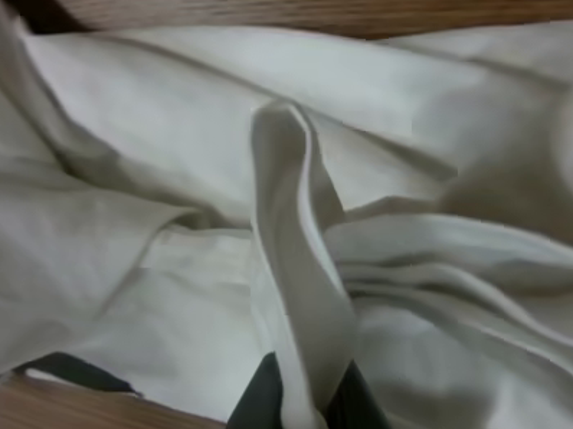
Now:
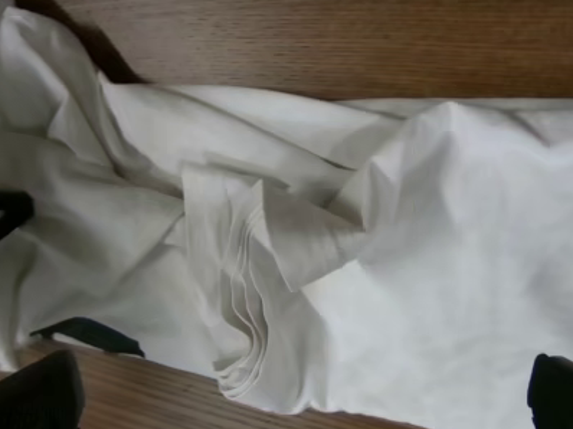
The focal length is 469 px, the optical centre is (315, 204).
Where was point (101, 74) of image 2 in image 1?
[19, 21]
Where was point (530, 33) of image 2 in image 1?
out of view
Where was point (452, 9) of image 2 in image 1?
out of view
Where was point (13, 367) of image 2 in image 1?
out of view
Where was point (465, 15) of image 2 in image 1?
out of view
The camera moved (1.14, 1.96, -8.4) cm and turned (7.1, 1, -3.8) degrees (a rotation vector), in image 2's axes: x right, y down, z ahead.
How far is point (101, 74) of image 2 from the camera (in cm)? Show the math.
Match in image 1: (19, 21)
Lens distortion: small
Without the rotation = (19, 21) rotated by (-7.1, -1, 3.8) degrees = (31, 65)
Disparity in x = 31 − 101 = -70 px
Pixels from centre = 31 − 315 = -284 px
Depth = (focal length × move right − pixels from centre × move ahead) / disparity = (469 × 1.14 − (-284) × (-8.4)) / (-70) = (534.66 − 2385.6) / (-70) = -1850.94 / (-70) = 26.4 cm
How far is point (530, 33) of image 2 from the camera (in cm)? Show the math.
Match in image 1: out of view, so can't triangulate
Depth ≈ 20.0 cm
